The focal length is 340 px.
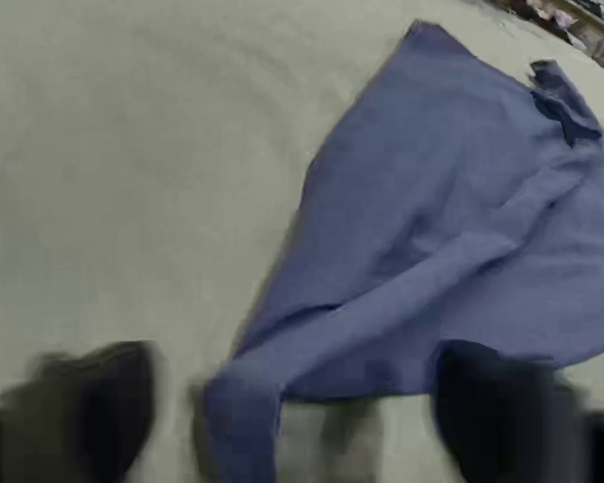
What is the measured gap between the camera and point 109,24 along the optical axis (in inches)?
10.84

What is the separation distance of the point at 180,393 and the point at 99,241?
83 mm

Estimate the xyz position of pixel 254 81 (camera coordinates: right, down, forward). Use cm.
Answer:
(-3.7, -12.5, 24.2)

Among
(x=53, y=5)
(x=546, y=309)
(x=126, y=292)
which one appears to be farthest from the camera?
(x=53, y=5)

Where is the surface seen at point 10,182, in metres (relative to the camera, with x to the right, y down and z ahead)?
(-0.174, -0.028, 0.150)

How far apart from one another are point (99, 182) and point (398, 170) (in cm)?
17.9

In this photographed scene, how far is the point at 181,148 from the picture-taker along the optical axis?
0.19 m

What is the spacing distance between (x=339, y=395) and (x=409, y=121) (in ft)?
0.64

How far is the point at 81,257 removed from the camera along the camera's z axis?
140mm

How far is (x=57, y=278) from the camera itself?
0.430 feet

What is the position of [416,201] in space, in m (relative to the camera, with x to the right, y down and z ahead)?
(0.066, -0.022, 0.187)

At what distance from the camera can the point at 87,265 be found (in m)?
0.14

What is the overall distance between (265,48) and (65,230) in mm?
242

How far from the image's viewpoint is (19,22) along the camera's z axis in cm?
26.4

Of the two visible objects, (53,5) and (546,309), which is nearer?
(546,309)

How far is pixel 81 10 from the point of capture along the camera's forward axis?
0.970ft

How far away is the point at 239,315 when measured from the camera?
0.473ft

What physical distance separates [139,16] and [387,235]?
36.2 cm

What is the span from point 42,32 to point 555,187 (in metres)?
0.54

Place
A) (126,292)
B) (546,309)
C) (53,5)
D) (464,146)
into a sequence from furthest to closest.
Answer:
(53,5)
(464,146)
(546,309)
(126,292)

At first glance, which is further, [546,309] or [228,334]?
[546,309]

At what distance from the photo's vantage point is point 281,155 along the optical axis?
200 mm
